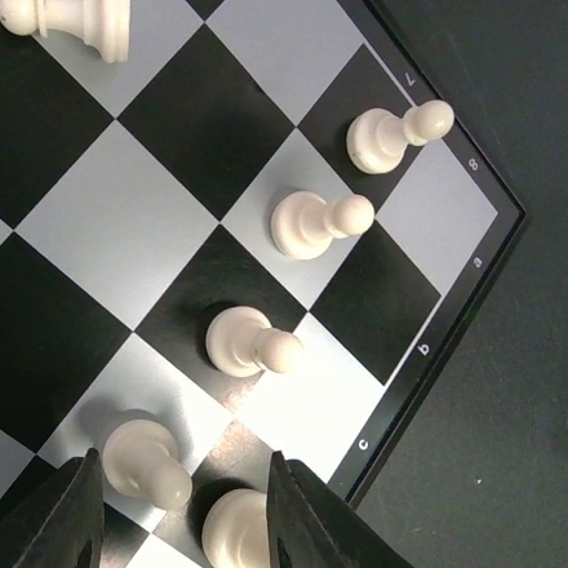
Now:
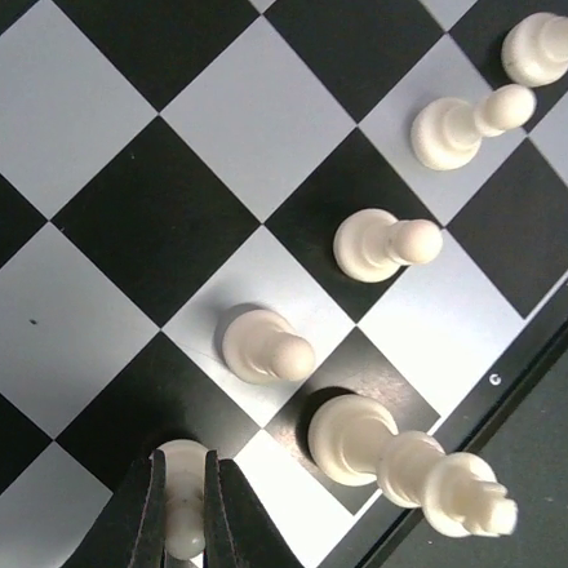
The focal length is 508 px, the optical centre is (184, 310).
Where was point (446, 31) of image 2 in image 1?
[295, 126]
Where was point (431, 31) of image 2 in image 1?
[283, 126]
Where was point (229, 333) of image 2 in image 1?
[107, 448]
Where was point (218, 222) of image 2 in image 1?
[88, 336]
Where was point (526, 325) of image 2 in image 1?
[386, 390]
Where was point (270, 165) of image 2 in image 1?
[136, 272]
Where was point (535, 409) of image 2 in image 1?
[400, 453]
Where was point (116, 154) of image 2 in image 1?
out of view
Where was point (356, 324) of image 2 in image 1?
[235, 416]
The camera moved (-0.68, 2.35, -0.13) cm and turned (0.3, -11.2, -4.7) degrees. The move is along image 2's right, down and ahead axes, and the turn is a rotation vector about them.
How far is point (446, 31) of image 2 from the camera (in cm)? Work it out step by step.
In image 1: (295, 126)
Lens distortion: small
With the camera's turn undone = (295, 126) rotated by (-0.3, 11.2, 4.7) degrees = (421, 131)
Shift in y = 131 - 31 = 100 px
Pixels from centre = 131 - 310 = -179 px
Depth = (focal length × move down - pixels from centre × move ahead) / shift = (508 × 2.35 - (-179) × (-0.13)) / 100 = (1193.8 - 23.27) / 100 = 1170.53 / 100 = 11.7 cm
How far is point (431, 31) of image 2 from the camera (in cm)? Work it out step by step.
In image 1: (283, 126)
Lens distortion: small
With the camera's turn undone = (283, 126) rotated by (-0.3, 11.2, 4.7) degrees = (407, 131)
Shift in y = 131 - 31 = 100 px
Pixels from centre = 131 - 310 = -179 px
Depth = (focal length × move down - pixels from centre × move ahead) / shift = (508 × 2.35 - (-179) × (-0.13)) / 100 = (1193.8 - 23.27) / 100 = 1170.53 / 100 = 11.7 cm
